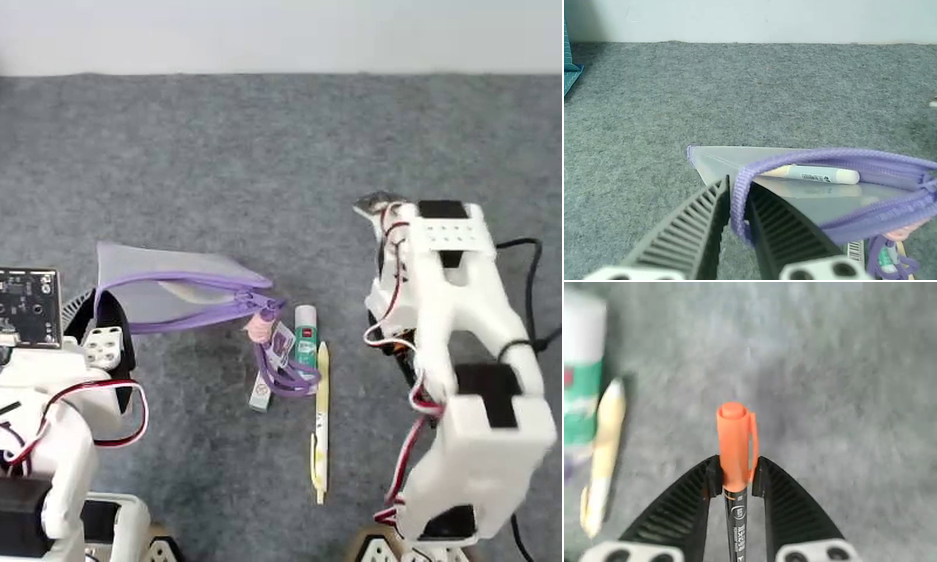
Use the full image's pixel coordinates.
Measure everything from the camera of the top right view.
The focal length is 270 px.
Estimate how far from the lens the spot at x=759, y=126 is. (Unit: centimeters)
37.0

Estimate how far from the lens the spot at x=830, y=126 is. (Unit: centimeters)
37.5

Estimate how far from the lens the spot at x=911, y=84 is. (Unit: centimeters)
43.6

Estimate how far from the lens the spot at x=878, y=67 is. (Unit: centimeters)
46.0

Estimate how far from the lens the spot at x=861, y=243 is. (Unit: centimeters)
26.5

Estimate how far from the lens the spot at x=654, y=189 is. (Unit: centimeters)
30.8

